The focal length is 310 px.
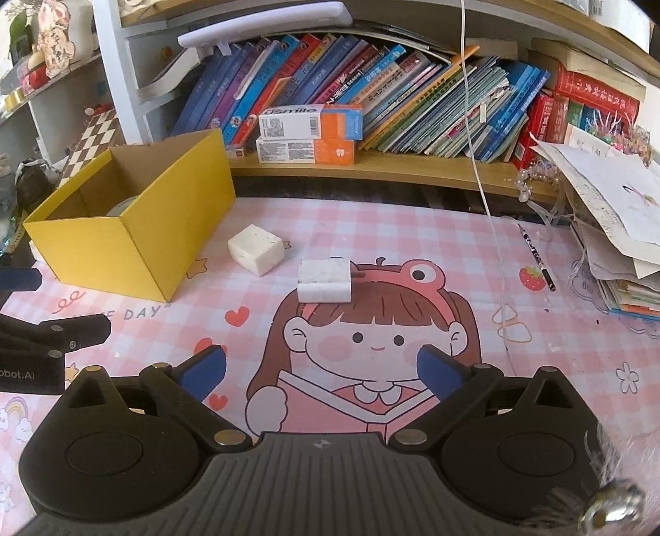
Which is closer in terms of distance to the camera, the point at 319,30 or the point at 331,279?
the point at 331,279

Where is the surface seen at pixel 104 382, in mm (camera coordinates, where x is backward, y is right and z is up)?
(-65, -58, -29)

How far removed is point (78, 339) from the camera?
0.410 feet

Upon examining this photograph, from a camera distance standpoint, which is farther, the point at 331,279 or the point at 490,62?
the point at 490,62

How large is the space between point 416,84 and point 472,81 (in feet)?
0.283

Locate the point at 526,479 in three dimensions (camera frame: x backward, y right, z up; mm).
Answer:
(-38, 38, -38)

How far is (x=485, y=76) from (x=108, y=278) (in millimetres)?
569

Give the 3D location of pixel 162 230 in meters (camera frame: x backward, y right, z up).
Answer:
(-0.288, -0.163, 0.046)

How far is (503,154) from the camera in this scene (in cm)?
42.0

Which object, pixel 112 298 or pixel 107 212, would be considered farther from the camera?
pixel 107 212

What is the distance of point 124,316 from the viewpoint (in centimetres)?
29.9

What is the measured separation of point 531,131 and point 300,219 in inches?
15.23

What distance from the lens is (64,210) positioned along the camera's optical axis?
1.108ft

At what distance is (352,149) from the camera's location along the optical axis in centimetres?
40.5

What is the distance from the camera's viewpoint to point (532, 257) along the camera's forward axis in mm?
327

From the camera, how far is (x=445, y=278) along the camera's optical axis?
1.025ft

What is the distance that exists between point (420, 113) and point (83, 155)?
598 mm

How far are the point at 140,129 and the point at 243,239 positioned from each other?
288mm

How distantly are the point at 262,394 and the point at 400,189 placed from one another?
462 mm

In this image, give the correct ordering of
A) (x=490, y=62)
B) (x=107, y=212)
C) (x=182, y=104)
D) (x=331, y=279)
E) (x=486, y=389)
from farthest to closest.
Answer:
1. (x=182, y=104)
2. (x=107, y=212)
3. (x=490, y=62)
4. (x=331, y=279)
5. (x=486, y=389)

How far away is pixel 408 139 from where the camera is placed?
42.4 centimetres

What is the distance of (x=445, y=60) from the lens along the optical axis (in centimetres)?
31.4

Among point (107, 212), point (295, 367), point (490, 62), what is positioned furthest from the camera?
point (107, 212)
